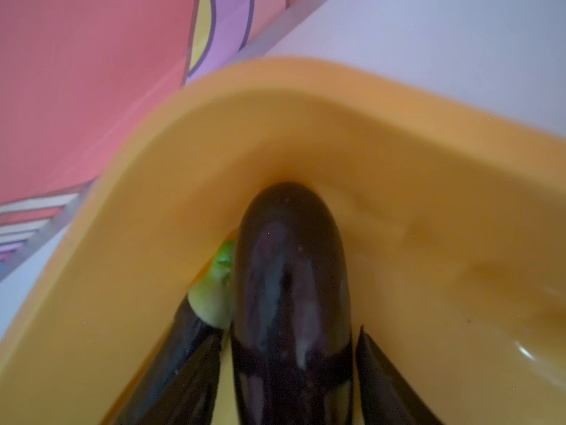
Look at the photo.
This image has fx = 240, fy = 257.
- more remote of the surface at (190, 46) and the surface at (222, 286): The surface at (190, 46).
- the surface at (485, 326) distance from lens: 8cm.
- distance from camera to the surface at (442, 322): 9cm.
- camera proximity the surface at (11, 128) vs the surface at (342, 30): The surface at (342, 30).
